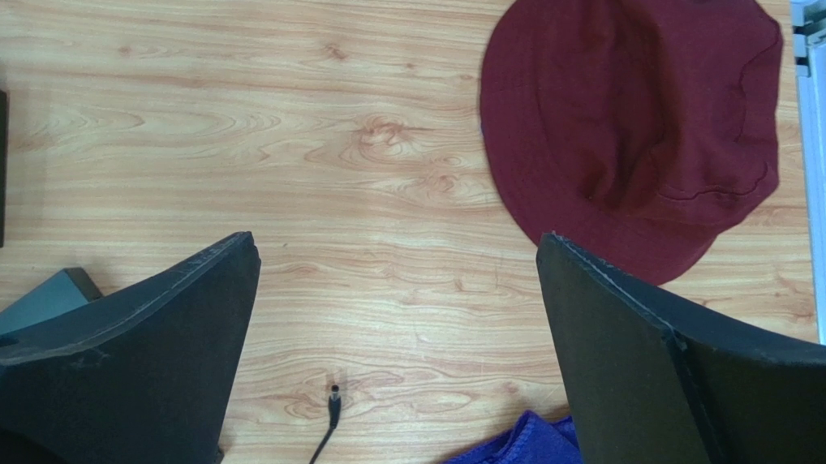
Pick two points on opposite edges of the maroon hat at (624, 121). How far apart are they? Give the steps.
Real size ≈ 20.0 cm
Opposite edges: (479, 116), (775, 127)
Size in pixels = √((775 - 479)² + (127 - 116)²) = 296 px
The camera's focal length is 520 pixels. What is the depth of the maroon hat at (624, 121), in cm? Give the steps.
Depth = focal length · real size / size in pixels = 520 · 20.0 / 296 = 35.1 cm
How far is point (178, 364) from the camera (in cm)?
9.7
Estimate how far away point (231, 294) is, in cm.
12.5
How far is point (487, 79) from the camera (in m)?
0.406
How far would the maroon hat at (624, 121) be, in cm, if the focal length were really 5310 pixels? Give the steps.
Depth = focal length · real size / size in pixels = 5310 · 20.0 / 296 = 358.8 cm
